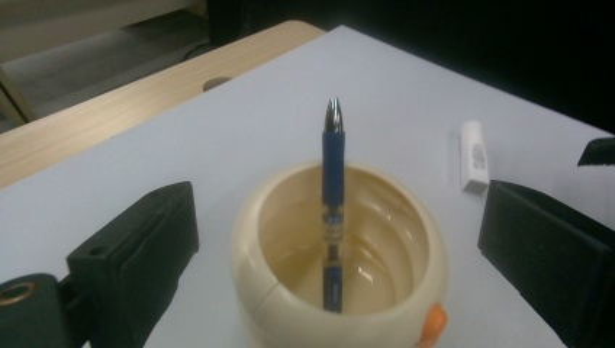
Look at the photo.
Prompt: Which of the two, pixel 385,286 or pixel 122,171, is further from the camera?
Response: Pixel 122,171

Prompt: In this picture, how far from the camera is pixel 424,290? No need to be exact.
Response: About 0.13 m

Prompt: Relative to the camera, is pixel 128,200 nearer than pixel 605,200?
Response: Yes

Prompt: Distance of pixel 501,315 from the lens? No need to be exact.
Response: About 0.22 m

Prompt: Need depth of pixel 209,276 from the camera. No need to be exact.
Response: About 0.22 m

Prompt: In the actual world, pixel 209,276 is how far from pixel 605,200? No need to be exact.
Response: About 0.38 m

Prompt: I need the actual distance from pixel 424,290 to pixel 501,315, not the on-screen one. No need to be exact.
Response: About 0.14 m

